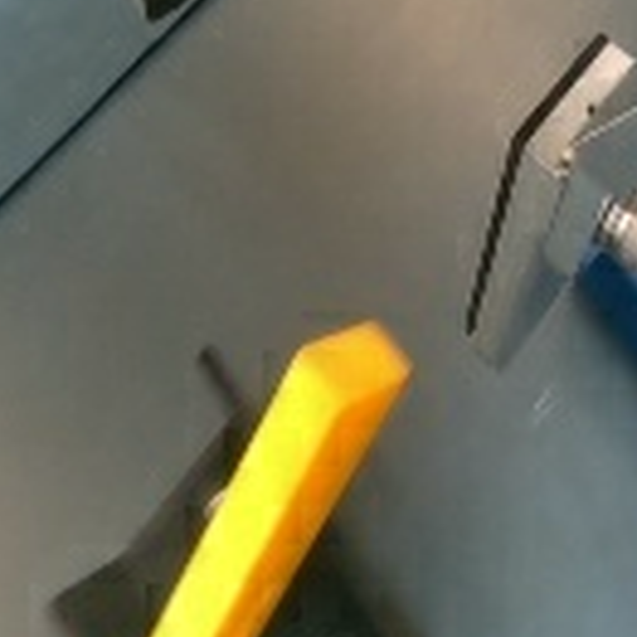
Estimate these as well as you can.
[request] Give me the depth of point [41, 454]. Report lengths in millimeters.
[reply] ~375 millimeters
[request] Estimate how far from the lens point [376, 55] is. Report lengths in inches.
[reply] ~16.3 inches
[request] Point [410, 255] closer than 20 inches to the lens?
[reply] yes
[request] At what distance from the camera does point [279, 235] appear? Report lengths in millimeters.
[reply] ~392 millimeters
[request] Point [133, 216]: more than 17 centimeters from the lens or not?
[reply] yes
